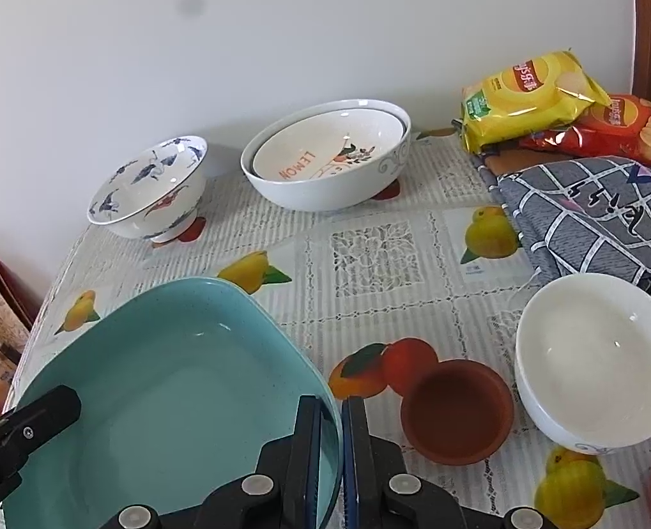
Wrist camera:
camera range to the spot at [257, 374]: 14.3cm
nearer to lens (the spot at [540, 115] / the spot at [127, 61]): the spot at [540, 115]
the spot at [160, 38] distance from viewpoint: 43.2cm
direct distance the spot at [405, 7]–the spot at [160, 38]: 32.0cm
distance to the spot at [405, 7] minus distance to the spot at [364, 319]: 10.2cm
